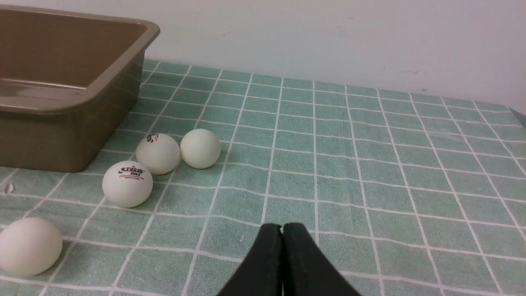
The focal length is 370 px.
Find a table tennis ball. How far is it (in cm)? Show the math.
Pixel: (24, 246)
Edge pixels: (31, 217), (31, 276)
Span in the image = 276 - 217 = 59 px
Physical span ≈ 4.1 cm
Distance = focal length × physical span / span in the image = 370 × 4.1 / 59 = 25.7 cm
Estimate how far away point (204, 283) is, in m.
0.278
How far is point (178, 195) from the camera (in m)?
0.352
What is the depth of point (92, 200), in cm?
33.7
